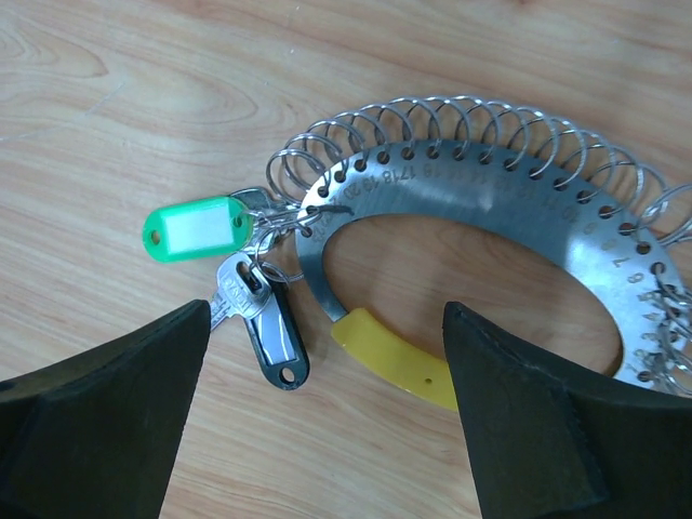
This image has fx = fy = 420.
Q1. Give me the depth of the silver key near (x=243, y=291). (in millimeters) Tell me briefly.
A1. Maybe 165 mm.

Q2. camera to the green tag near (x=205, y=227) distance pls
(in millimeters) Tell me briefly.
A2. Estimated at 160 mm.

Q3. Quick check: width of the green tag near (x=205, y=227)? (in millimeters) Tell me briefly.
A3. Something like 22 mm.

